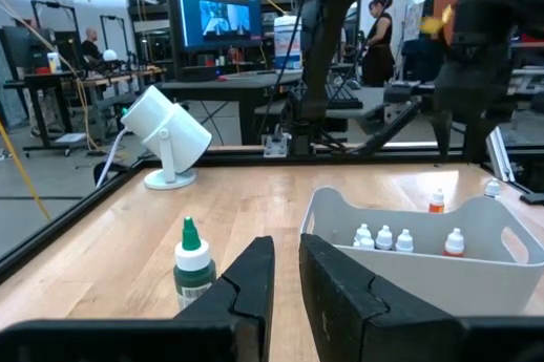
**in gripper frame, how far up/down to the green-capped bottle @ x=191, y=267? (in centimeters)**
9.6 centimeters down

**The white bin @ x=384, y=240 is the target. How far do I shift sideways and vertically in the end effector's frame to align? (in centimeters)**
13.9 centimeters right; 13.5 centimeters down

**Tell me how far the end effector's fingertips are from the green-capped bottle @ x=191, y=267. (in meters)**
0.172 meters

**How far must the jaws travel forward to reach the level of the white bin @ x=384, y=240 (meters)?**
0.241 meters

